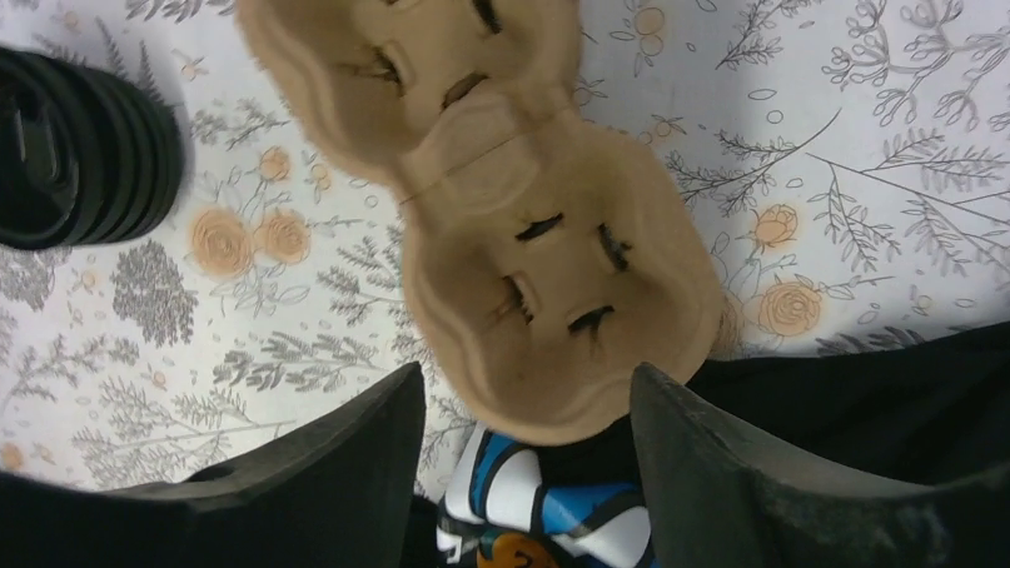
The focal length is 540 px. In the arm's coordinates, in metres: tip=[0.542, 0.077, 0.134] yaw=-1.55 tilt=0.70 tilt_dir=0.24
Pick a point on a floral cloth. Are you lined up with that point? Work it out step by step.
Floral cloth: pixel (842, 119)
Spot straight below the gripper: (565, 311)
Offset right in the picture: about 0.115 m
Offset up in the picture: about 0.081 m
Picture right, in the arm's axes = (cos(yaw), sin(yaw)) = (cos(-1.55), sin(-1.55)) = (0.021, -1.000)
Picture up, in the arm's axes = (-sin(yaw), cos(yaw)) = (1.000, 0.021)
Move = offset right * picture right + offset up * picture up = 0.115 * (0.021, -1.000) + 0.081 * (1.000, 0.021) = (0.083, -0.113) m
New position = tip + move = (0.542, 0.077) + (0.083, -0.113) = (0.625, -0.036) m
Length of the move = sqrt(0.083^2 + (-0.113)^2) = 0.140 m
Lined up (within 0.02 m)? 0.140 >= 0.02, so no
